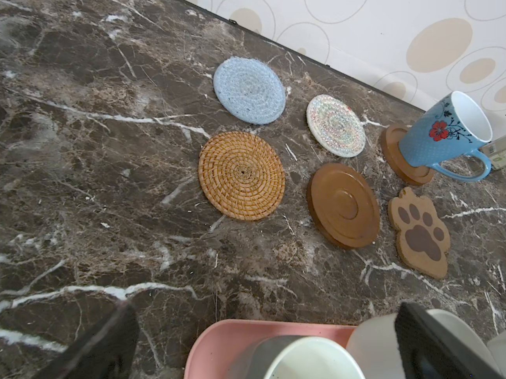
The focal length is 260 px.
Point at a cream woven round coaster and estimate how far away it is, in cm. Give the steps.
Pixel: (240, 169)
Edge pixels: (241, 132), (241, 219)
Apparent size = 219 - 132 = 87 px
True size ≈ 10.3 cm
Distance = focal length · true size / apparent size = 260 · 10.3 / 87 = 30.8 cm
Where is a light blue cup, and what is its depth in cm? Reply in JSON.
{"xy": [451, 130], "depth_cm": 36.4}
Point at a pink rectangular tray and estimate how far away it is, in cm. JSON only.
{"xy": [230, 335], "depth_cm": 23.0}
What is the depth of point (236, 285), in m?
0.26
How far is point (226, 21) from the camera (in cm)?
42.9
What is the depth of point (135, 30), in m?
0.33
